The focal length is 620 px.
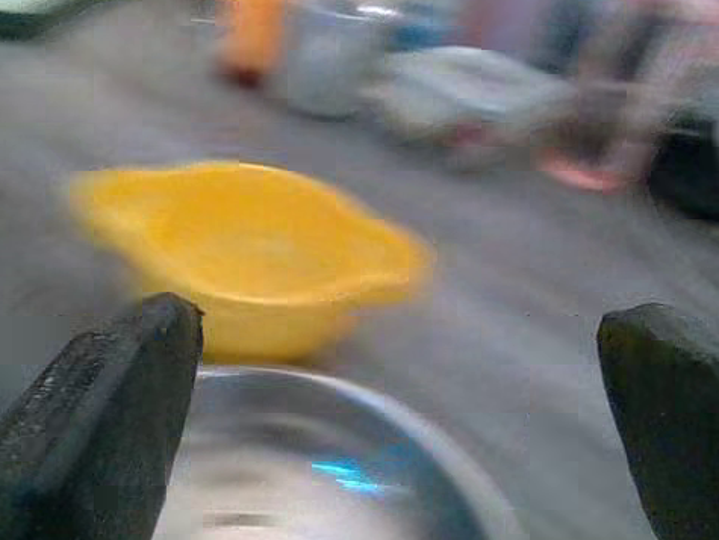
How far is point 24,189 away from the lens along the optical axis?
0.993 ft

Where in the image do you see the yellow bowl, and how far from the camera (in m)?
(249, 247), 0.295 m

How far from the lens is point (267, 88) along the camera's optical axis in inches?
18.73

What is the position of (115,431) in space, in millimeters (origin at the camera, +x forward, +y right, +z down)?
(67, -27, 18)

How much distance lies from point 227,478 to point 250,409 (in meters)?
0.02

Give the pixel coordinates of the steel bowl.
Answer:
(336, 536)

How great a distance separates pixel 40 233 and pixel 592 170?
0.39 meters

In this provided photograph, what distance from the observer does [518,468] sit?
22.7 cm

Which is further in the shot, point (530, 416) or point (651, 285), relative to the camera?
point (651, 285)

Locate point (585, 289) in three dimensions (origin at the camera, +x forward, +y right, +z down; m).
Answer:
(0.348, 0.126, 0.011)

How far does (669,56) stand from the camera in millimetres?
470

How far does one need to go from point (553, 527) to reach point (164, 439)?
0.17 meters

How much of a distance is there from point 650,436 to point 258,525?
5.31 inches

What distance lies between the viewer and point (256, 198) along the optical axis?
29.6 centimetres

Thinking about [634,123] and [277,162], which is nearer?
[277,162]

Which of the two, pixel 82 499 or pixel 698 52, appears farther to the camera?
pixel 698 52

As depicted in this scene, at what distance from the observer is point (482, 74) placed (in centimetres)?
46.1

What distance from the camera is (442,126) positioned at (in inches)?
18.82

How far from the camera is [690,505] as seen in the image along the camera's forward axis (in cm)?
7.6
